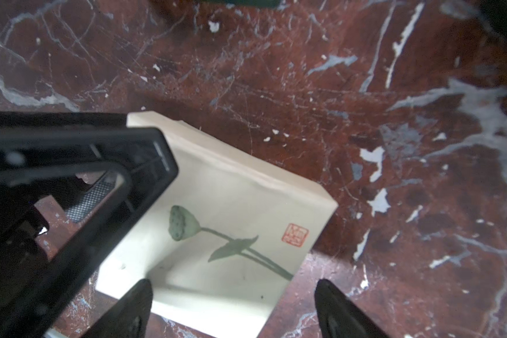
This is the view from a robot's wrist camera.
[request] What's the sideways correction so the jaws line up with the red stamp at (295,235)?
[A] left: 2.5 cm
[B] right: 2.5 cm
[reply] [B]
[request] Up or down from the gripper's aim in the wrist cam: how far to the red stamp at (295,235)?
[A] down: 3.1 cm
[B] up: 3.1 cm
[reply] [B]
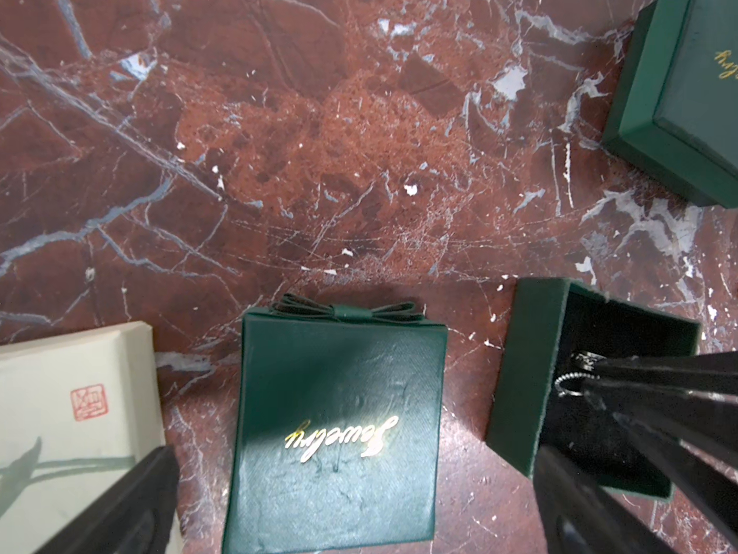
[request] What's the sideways correction so the jaws line up with the lid?
[A] right: 16.7 cm
[B] left: 16.7 cm
[reply] [A]
[request] Up or down from the gripper's aim in the wrist cam: how far to the lid?
[A] down: 8.7 cm
[B] up: 8.7 cm
[reply] [B]
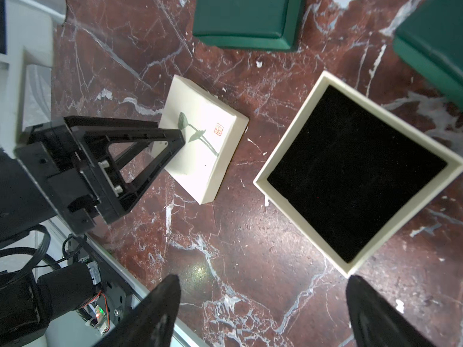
[request] What's the sideways correction so the jaws line up with the lift-off lid box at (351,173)?
[A] left: 5.9 cm
[B] right: 5.9 cm
[reply] [B]
[request] Up or down from the gripper's aim in the wrist cam: how far to the lift-off lid box?
[A] down: 2.5 cm
[B] up: 2.5 cm
[reply] [B]
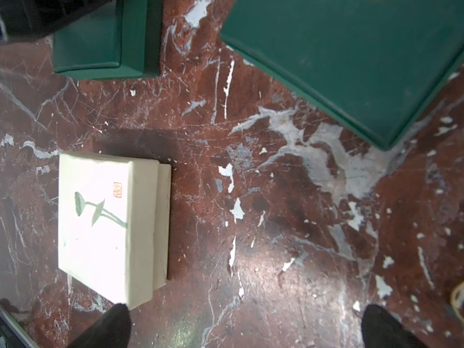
[request] What's the sideways correction so the jaws line up with the flat green box at (374,39)?
[A] left: 4.2 cm
[B] right: 4.2 cm
[reply] [B]
[request] Up or down from the gripper's aim in the wrist cam: how far to the flat green box at (374,39)?
[A] up: 8.9 cm
[B] down: 8.9 cm
[reply] [A]
